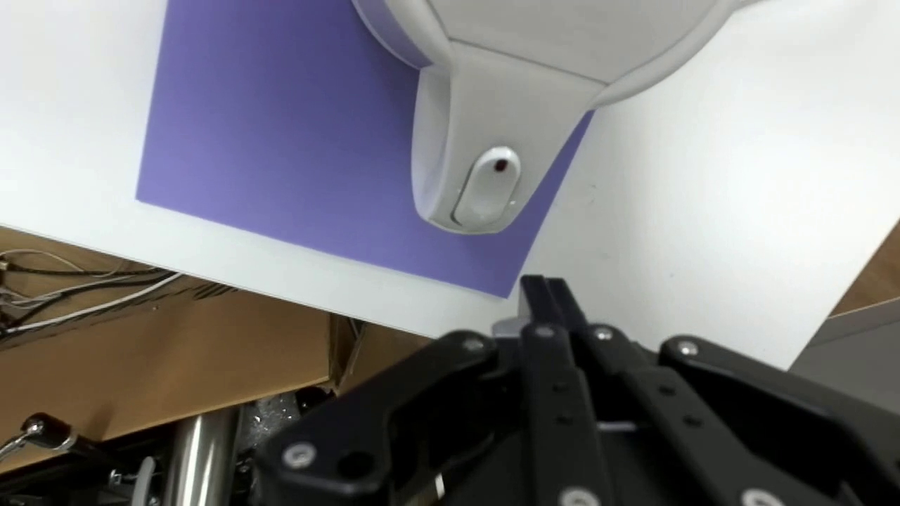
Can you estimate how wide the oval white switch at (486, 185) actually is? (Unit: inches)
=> 0.6 in
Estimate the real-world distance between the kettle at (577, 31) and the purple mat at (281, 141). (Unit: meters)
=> 0.224 m
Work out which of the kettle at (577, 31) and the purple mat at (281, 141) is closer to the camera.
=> the kettle
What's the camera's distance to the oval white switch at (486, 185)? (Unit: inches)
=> 6.7 in
